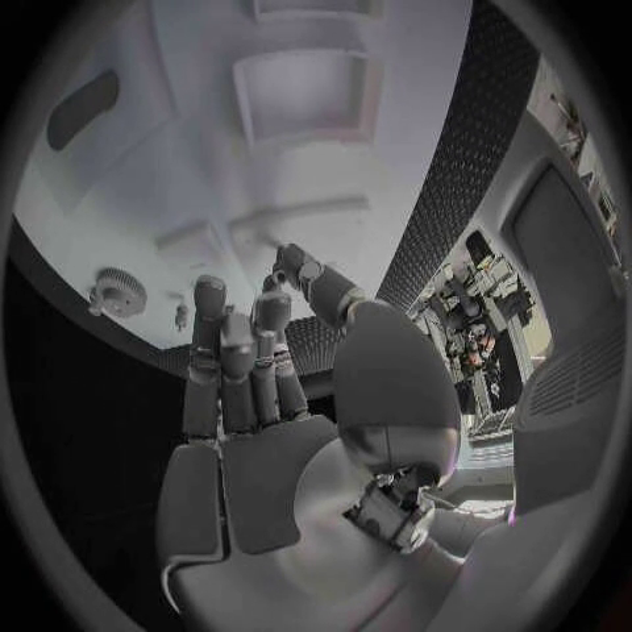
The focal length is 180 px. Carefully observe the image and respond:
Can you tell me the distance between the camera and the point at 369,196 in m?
0.127

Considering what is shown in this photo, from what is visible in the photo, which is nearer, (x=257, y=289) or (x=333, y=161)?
(x=333, y=161)

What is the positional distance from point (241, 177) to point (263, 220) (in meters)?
0.032

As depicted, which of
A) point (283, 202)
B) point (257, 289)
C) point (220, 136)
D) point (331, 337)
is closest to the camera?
point (220, 136)

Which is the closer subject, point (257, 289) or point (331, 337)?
point (257, 289)

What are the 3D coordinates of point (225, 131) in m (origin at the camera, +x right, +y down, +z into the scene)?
(-0.049, -0.084, 0.072)

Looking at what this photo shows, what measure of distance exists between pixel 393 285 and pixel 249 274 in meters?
0.208

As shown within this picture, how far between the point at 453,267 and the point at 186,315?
2.774 meters

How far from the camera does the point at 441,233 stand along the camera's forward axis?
0.588 ft

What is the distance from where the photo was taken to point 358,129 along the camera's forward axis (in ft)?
0.272

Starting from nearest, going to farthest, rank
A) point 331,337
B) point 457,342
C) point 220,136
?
point 220,136
point 331,337
point 457,342

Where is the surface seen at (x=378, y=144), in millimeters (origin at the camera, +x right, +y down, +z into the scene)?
(45, -93, 93)

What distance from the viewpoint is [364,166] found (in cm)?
10.6

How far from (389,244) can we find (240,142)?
0.160 metres

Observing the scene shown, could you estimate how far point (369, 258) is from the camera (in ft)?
0.623

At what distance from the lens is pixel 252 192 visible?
0.109m

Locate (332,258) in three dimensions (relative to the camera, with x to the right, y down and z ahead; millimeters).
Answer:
(21, -45, 172)

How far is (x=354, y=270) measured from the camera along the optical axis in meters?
0.201

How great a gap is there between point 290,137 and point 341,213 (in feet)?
0.201

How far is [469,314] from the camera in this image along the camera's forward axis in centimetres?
176.4

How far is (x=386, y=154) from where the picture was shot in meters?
0.100

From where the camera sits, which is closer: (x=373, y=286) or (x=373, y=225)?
(x=373, y=225)
